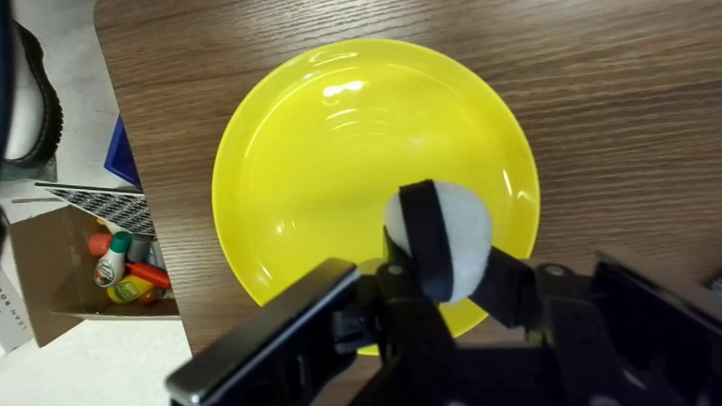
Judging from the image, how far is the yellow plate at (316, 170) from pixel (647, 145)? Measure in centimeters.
About 19.5 cm
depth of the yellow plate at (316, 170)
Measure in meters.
About 0.263 m
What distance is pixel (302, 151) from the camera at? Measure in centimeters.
About 26.1 cm
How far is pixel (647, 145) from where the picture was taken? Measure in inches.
About 9.4 in
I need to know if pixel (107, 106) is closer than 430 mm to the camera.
No
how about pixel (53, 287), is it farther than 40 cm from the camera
Yes
